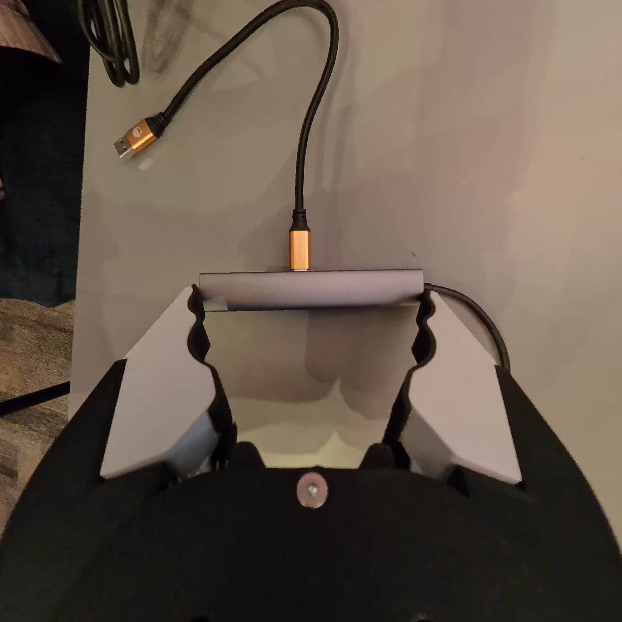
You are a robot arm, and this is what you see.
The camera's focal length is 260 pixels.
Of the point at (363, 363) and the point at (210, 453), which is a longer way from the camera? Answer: the point at (363, 363)
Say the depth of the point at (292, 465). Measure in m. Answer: 0.183 m
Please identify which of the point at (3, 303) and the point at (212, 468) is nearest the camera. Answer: the point at (212, 468)
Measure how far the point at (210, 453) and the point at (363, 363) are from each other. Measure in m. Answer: 0.112 m
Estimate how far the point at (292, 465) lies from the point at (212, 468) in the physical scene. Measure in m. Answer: 0.058 m
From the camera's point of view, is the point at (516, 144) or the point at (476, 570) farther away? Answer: the point at (516, 144)
